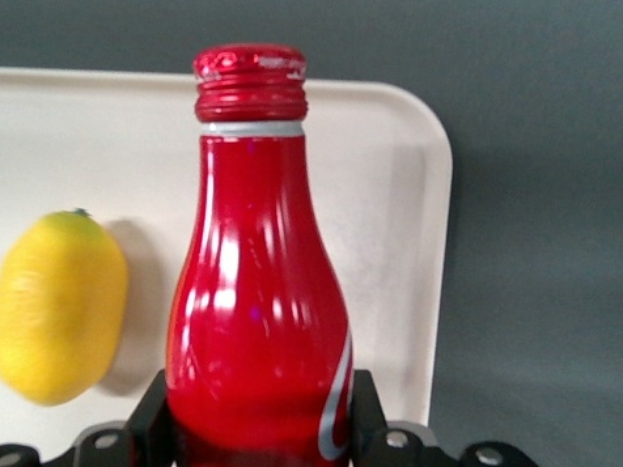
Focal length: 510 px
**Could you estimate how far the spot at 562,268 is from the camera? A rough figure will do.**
Looks like 9in.

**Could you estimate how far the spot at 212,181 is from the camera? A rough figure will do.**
Looks like 4in.

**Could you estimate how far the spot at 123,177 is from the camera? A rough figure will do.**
Looks like 9in.

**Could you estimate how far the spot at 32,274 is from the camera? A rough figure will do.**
Looks like 7in.

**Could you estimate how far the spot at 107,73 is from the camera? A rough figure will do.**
Looks like 9in.

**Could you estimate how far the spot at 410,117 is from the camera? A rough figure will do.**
Looks like 9in.

